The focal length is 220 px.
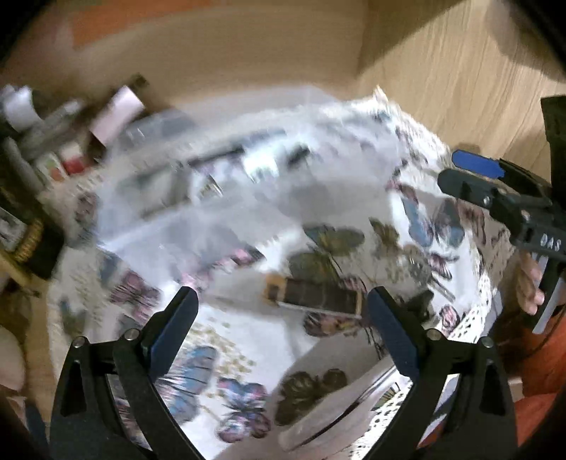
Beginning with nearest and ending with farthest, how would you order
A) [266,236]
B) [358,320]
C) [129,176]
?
[358,320] < [266,236] < [129,176]

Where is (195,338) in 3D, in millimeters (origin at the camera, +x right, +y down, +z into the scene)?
(-64, 79, 135)

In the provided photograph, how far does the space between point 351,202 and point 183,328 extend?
0.647 ft

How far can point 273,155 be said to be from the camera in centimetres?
26.5

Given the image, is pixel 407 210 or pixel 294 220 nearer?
pixel 294 220

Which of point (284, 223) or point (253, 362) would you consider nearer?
point (253, 362)

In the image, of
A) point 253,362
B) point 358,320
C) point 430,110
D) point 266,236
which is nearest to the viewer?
point 253,362

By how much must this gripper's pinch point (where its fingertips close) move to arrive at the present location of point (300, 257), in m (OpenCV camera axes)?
(0.015, -0.011, 0.051)

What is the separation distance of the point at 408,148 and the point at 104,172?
459mm

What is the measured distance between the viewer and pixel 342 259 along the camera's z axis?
0.18 m

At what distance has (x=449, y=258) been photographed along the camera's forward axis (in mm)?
189

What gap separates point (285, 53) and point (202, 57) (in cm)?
14.7

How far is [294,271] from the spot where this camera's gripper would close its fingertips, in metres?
0.04

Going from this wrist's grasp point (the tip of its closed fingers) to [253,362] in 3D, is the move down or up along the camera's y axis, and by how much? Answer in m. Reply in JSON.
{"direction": "down", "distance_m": 0.058}

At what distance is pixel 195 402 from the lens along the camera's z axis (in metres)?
0.11

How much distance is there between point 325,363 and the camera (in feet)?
0.44

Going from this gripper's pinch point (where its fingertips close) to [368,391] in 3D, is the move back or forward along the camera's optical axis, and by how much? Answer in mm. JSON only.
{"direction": "back", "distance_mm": 34}

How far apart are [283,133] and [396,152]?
0.18 meters

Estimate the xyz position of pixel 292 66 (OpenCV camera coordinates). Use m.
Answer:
(0.016, -0.298, 0.319)

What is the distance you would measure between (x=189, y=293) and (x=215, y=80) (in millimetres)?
331

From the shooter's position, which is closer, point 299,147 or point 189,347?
point 189,347

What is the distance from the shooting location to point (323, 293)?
0.16 m

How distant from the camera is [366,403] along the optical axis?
9.3 cm

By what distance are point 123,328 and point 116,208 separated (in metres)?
0.14

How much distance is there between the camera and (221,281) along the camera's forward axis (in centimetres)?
16.3

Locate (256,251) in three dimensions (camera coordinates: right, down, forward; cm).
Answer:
(-2.2, 1.9, 18.2)

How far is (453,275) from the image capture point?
178mm
